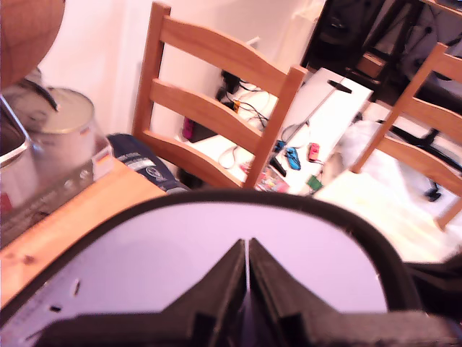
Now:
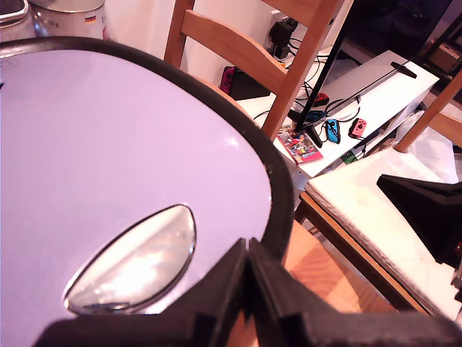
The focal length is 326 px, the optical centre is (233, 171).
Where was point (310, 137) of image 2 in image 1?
[274, 168]
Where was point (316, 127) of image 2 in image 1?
[277, 157]
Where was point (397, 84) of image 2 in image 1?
[336, 101]
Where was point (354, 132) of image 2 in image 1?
[310, 157]
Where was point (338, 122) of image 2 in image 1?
[295, 149]
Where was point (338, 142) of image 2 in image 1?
[299, 169]
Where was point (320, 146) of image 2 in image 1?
[284, 175]
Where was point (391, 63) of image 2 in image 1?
[329, 82]
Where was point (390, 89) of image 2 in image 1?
[332, 107]
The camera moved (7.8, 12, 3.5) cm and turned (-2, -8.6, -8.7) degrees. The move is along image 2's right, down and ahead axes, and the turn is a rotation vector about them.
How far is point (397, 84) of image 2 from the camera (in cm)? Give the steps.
Match in image 1: (336, 101)
Lens distortion: small
Without the rotation = (336, 101) rotated by (2, 8.6, 8.7) degrees = (405, 106)
Shift in y = 106 - 84 = 22 px
Pixels from centre = 106 - 171 = -65 px
Depth = (focal length · move down - pixels from centre · move ahead) / shift = (326 · 12 - (-65) · 3.5) / 22 = (3912 - (-227.5)) / 22 = 4139.5 / 22 = 188.2 cm
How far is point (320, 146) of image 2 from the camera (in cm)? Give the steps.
Match in image 1: (284, 175)
Lens distortion: small
Without the rotation = (284, 175) rotated by (2, 8.6, 8.7) degrees = (335, 175)
Shift in y = 175 - 146 = 29 px
Pixels from centre = 175 - 171 = 4 px
Depth = (focal length · move down - pixels from centre · move ahead) / shift = (326 · 12 - 4 · 3.5) / 29 = (3912 - 14) / 29 = 3898 / 29 = 134.4 cm
